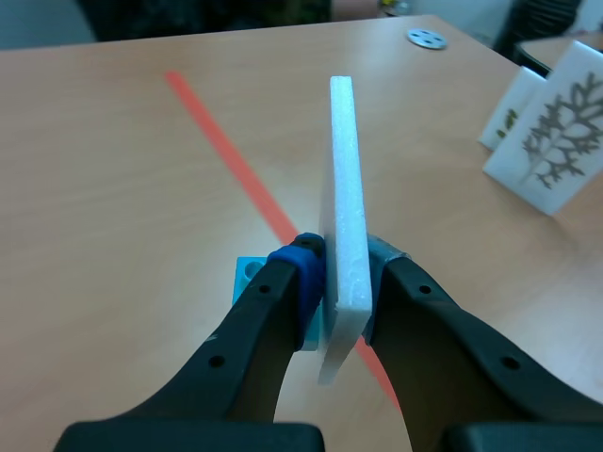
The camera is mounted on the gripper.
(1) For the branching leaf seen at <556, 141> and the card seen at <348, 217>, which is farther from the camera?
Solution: Depth comparison of the branching leaf seen at <556, 141> and the card seen at <348, 217>: the farther is the branching leaf.
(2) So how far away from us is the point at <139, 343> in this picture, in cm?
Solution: In camera coordinates, the point at <139, 343> has a depth of 24.1 centimetres.
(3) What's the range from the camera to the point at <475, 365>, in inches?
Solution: The distance from the camera to the point at <475, 365> is 2.6 inches.
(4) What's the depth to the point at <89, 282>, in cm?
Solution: The point at <89, 282> lies at roughly 26.1 centimetres from the camera.
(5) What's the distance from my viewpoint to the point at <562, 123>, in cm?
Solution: The z-distance from the camera to the point at <562, 123> is 34.6 centimetres.
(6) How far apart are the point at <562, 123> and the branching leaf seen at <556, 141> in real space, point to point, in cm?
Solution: The straight-line distance between the point at <562, 123> and the branching leaf seen at <556, 141> is 1.8 centimetres.
